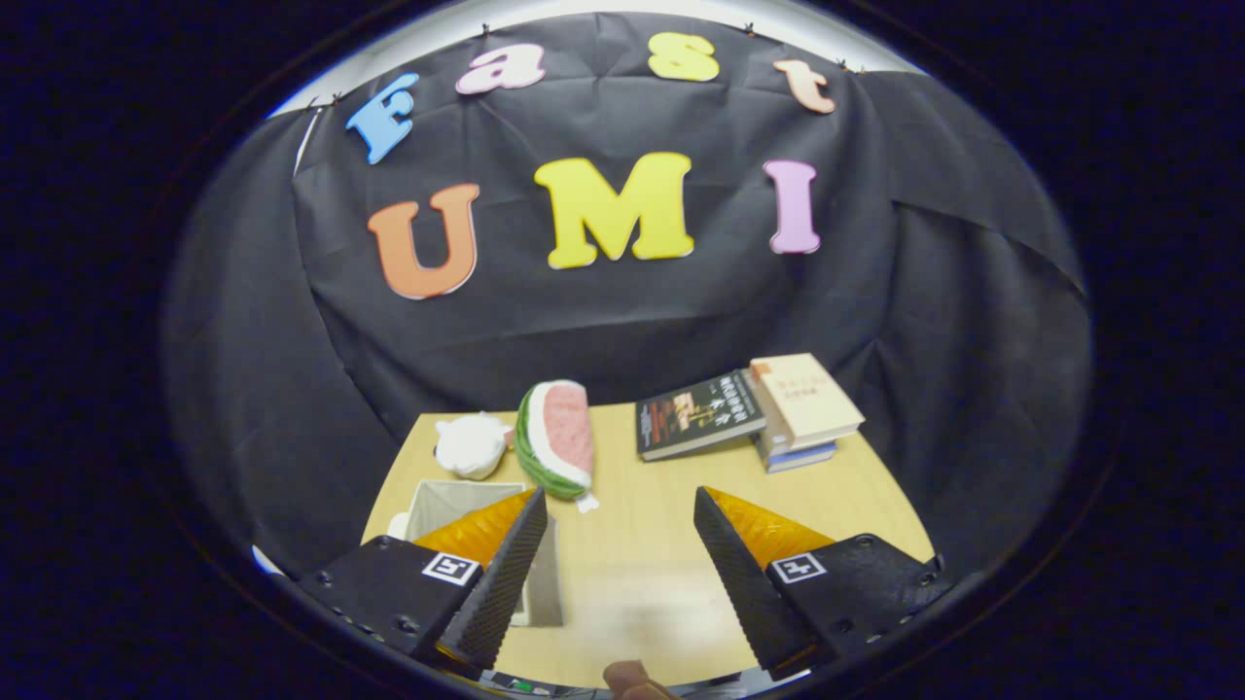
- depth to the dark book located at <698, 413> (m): 0.630
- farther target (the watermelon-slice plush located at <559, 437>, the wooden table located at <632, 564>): watermelon-slice plush
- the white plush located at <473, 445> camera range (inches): 21.4
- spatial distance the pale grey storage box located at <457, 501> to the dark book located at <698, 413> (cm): 50.0
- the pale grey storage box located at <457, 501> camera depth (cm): 39.8
